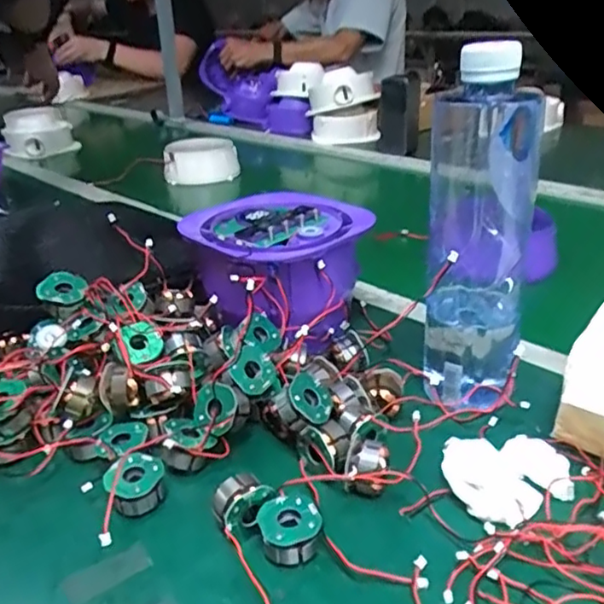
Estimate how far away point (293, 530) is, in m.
0.29
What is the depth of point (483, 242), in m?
0.34
